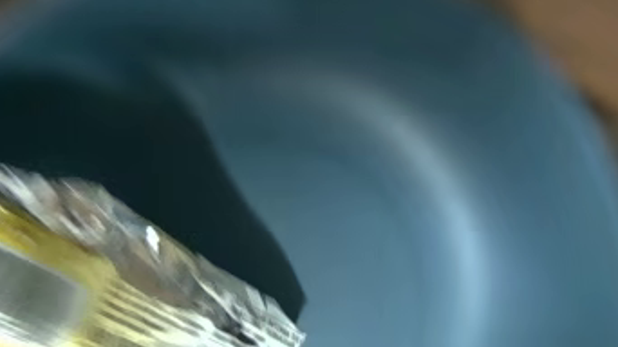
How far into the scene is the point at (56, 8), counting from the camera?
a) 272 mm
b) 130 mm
b
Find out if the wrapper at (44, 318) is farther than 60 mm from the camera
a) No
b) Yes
b
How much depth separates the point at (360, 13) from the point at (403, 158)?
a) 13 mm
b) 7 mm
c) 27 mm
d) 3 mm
c
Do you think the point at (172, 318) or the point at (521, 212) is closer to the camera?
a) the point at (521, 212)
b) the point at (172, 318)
b
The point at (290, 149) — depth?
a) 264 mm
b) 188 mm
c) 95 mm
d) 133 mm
b
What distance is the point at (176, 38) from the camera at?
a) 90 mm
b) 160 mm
b
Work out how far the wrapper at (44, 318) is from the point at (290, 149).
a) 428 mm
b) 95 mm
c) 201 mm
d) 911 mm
b
